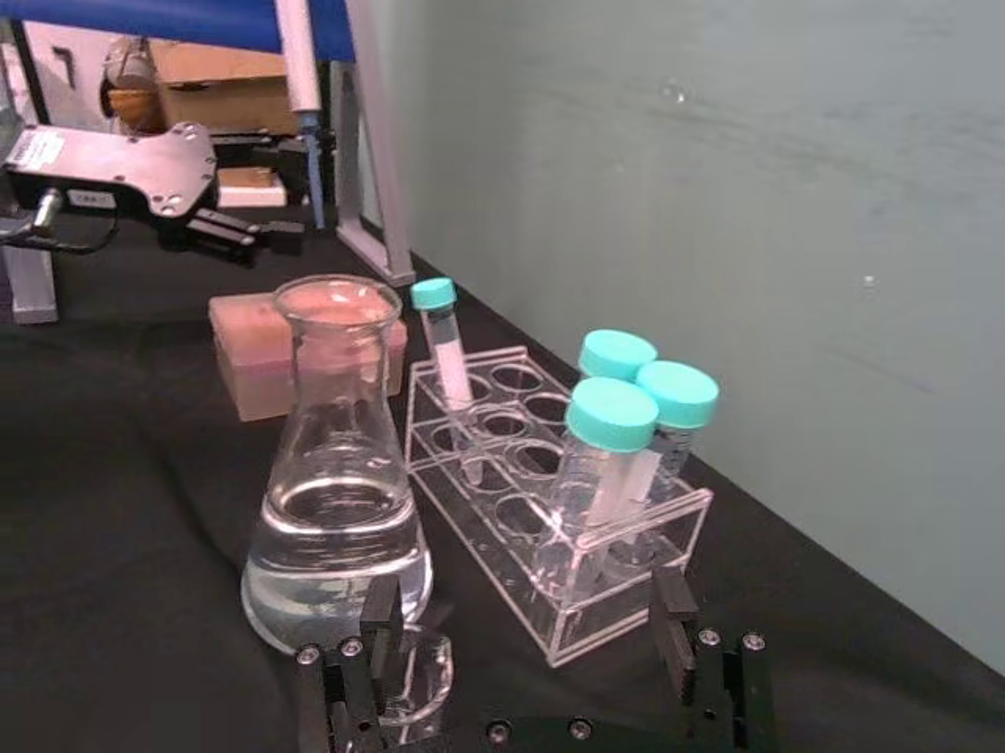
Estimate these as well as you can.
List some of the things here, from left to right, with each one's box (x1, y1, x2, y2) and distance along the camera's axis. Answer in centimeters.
cardboard box: [151, 41, 298, 135]; 160.7 cm
pink plastic box: [209, 293, 407, 422]; 38.4 cm
glass beaker: [242, 275, 432, 653]; 24.3 cm
clear plastic tube rack: [405, 347, 711, 667]; 29.0 cm

